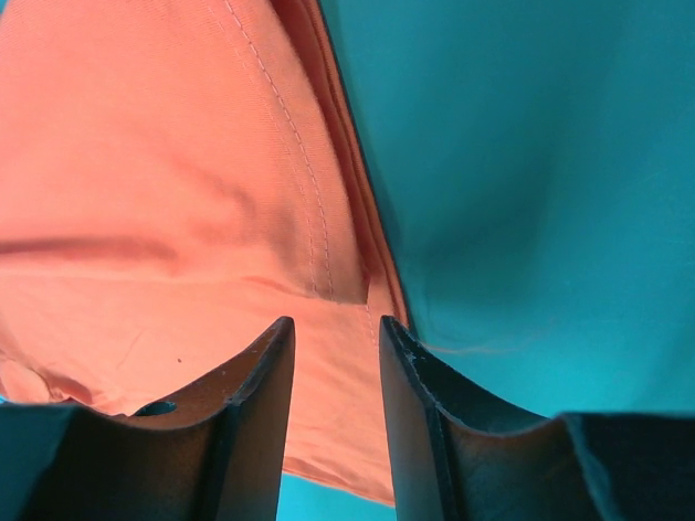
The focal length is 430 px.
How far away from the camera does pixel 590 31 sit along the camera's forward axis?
93 millimetres

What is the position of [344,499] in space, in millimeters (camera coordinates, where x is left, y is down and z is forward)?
(2, 159, 284)

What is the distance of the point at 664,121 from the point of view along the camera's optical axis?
0.096 metres

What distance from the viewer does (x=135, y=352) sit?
29.7cm

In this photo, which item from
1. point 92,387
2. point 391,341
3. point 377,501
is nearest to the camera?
point 391,341

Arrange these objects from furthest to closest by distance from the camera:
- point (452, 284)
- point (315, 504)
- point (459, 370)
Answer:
point (315, 504), point (459, 370), point (452, 284)

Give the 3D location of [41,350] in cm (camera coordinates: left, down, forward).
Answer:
(28.5, 8.4, 39.7)

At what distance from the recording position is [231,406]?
7.4 cm

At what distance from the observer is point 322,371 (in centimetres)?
20.8

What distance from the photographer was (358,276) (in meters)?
0.158

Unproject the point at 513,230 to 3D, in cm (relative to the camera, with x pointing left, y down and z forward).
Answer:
(-4.8, -0.9, 12.6)

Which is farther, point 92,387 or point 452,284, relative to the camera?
point 92,387

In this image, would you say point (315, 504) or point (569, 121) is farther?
point (315, 504)

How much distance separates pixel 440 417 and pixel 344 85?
95mm

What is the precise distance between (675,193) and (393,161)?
72 mm

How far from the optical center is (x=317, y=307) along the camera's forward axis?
18.3 centimetres

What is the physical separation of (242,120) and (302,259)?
55 mm

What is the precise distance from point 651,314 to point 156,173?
0.600 ft

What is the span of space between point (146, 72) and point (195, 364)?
17.8cm

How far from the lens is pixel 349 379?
202mm

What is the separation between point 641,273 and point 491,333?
51 millimetres

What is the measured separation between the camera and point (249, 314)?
20.9 centimetres
